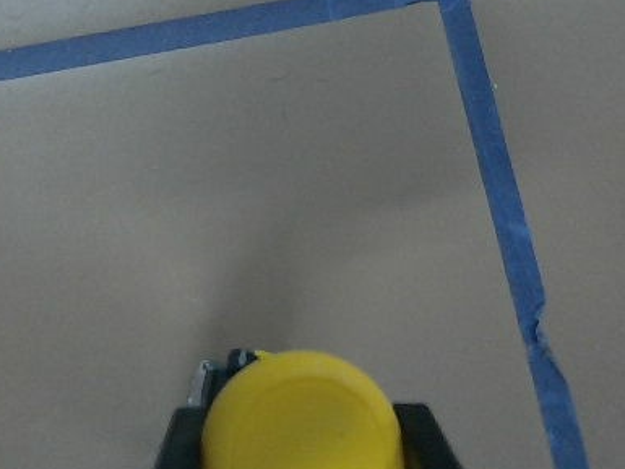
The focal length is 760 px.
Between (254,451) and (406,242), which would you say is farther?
(406,242)

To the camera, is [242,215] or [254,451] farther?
[242,215]

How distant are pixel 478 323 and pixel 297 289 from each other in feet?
0.181

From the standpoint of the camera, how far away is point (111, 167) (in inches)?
9.11

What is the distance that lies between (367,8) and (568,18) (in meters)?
0.065

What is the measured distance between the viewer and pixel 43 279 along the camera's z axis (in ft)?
0.743

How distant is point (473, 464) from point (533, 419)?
0.074ft

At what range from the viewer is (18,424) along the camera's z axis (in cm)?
22.2

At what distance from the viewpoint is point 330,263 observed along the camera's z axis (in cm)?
23.4

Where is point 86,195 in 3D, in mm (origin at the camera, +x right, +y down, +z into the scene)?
(-70, -12, 230)

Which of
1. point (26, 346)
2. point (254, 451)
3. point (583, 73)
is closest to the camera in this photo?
point (254, 451)

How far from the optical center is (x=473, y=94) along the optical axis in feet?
0.798

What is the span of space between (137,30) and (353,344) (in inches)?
4.74

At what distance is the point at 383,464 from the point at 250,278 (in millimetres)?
95

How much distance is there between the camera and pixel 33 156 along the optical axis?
0.230 metres

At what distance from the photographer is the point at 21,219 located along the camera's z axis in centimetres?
22.8

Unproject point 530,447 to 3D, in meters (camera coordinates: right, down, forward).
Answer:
(0.064, 0.062, 0.235)

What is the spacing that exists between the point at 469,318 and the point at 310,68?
92 mm

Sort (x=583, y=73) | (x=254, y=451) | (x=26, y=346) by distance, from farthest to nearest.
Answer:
1. (x=583, y=73)
2. (x=26, y=346)
3. (x=254, y=451)

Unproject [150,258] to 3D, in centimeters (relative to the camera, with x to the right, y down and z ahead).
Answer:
(-5.0, 0.8, 23.0)

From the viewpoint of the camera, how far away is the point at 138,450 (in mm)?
225

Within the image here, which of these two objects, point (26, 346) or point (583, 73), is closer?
point (26, 346)

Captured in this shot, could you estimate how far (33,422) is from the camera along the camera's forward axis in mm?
223
